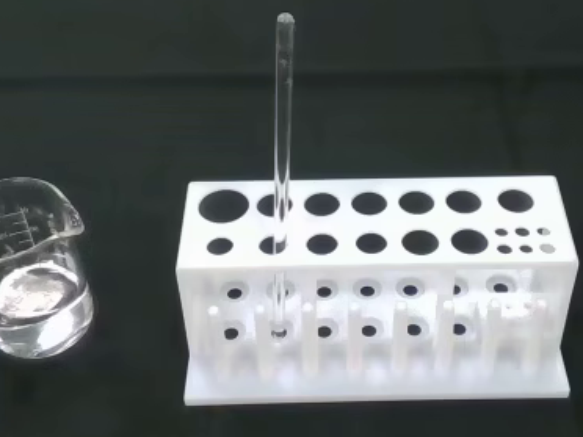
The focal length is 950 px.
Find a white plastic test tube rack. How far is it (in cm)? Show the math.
Pixel: (431, 284)
Edge pixels: (181, 294), (573, 286)
Apparent span = sqrt((573 - 181)^2 + (294 - 286)^2) = 392 px
Actual span: about 22.6 cm
Distance from the camera = focal length * actual span / apparent span = 950 * 22.6 / 392 = 54.8 cm
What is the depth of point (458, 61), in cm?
82.4
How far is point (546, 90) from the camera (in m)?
0.80
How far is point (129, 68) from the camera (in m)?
0.82
